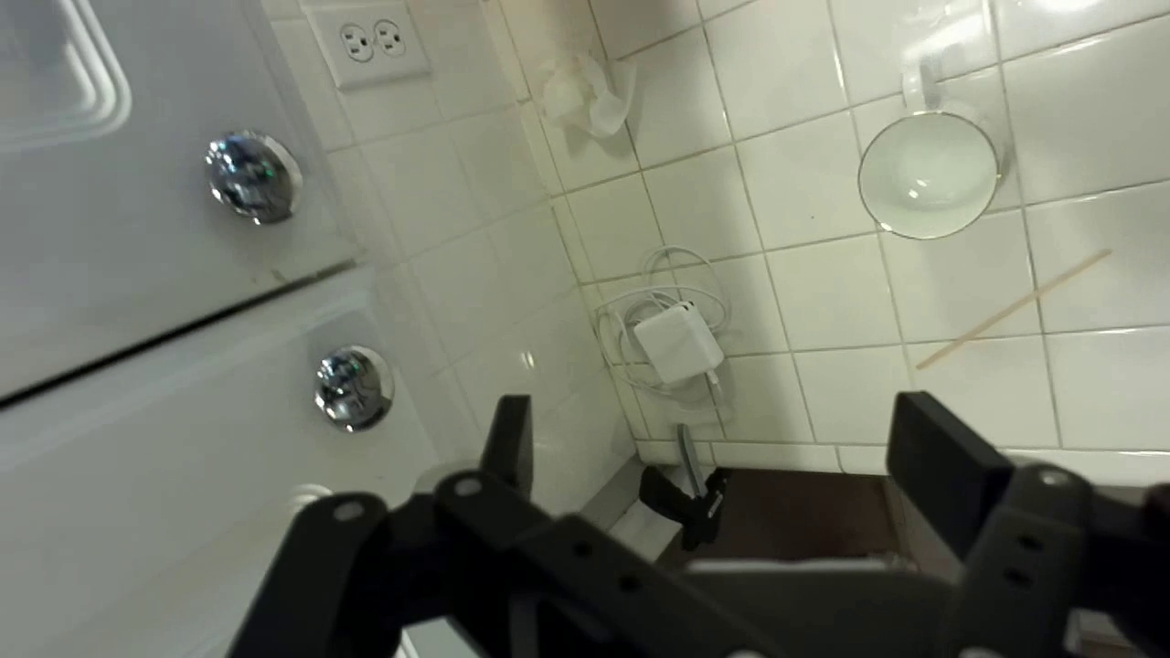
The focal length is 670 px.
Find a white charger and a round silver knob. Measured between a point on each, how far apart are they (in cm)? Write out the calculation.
White charger: at (672, 334), depth ≈ 74.3 cm
Round silver knob: at (253, 172), depth ≈ 22.0 cm
Offset in the image plane ≈ 20.9 cm
Depth offset = 74.3 - 22.0 = 52.3 cm
Total distance = sqrt(offset in the image plane^2 + depth offset^2) = sqrt(20.9^2 + 52.3^2) = 56.3 cm
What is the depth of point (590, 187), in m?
0.76
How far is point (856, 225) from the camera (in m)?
0.61
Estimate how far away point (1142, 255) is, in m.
0.50
